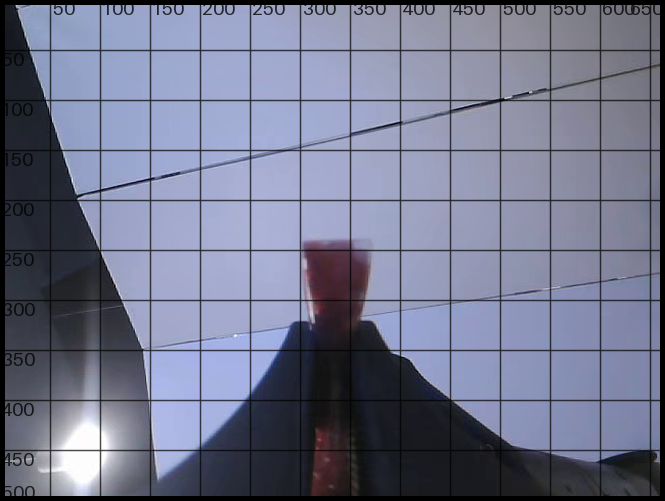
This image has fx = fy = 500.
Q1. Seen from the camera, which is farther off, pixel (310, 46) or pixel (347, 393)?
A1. Pixel (310, 46) lies farther out.

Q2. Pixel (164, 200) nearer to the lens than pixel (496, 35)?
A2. nope

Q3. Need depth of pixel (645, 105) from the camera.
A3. 72.0 cm or so.

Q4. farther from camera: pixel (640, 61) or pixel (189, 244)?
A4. Pixel (189, 244), by depth.

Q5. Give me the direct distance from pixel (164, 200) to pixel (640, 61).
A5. Straight line: 74.0 cm.

